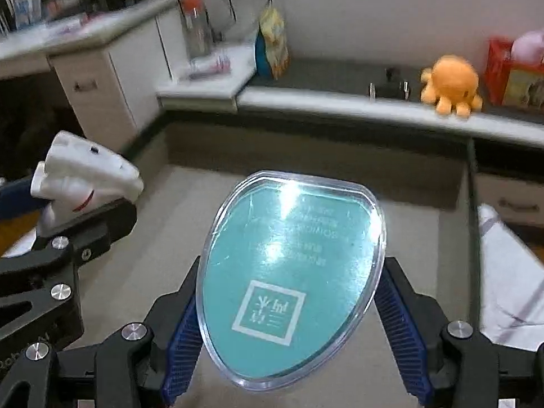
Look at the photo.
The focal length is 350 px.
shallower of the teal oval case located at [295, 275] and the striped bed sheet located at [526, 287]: teal oval case
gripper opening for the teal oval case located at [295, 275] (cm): 4.9
